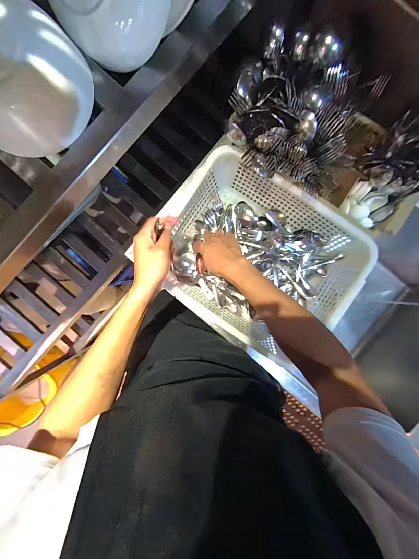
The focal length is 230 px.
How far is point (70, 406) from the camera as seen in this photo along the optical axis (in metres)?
0.328

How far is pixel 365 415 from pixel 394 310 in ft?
2.967

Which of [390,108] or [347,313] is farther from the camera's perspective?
[347,313]

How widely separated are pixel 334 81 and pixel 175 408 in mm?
615

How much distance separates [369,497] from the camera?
190 millimetres

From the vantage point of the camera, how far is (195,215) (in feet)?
1.925

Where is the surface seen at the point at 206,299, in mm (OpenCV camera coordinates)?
(-7, 50, 563)

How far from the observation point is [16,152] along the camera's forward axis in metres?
0.338

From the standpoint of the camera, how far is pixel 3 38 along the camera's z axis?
0.252m

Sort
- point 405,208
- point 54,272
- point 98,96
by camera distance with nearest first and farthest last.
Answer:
point 98,96
point 405,208
point 54,272

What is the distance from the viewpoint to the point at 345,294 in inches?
19.94

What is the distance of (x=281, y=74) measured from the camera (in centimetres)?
44.6

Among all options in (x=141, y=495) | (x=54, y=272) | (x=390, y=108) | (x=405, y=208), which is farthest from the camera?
(x=54, y=272)

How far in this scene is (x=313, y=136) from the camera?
45.0 centimetres

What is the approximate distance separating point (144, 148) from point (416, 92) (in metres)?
0.716

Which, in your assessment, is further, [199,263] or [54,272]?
[54,272]

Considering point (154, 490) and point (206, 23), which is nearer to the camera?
point (154, 490)

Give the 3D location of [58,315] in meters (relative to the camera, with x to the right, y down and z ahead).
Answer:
(-0.518, 0.123, 0.783)

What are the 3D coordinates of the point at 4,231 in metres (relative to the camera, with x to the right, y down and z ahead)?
(-0.304, -0.072, 0.339)

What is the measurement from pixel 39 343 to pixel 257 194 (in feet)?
2.764

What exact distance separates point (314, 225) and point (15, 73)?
57.5 cm

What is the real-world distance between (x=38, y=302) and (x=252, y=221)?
0.750 metres

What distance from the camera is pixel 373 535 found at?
165 mm
